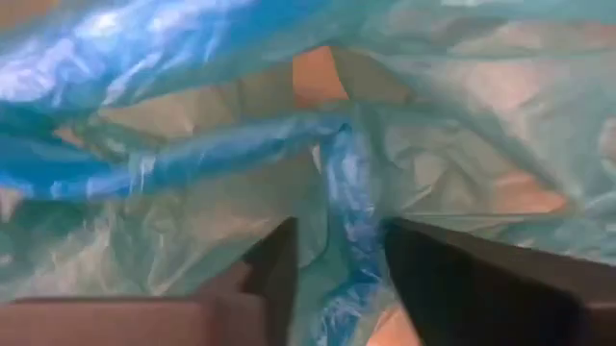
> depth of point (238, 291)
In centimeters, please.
6.1 cm.
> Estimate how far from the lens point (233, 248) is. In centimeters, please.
14.7 cm.
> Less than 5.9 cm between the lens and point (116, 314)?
Yes.
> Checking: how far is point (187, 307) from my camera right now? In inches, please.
1.5 in.
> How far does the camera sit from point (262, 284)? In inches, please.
2.6 in.
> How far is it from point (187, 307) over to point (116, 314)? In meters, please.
0.008 m.
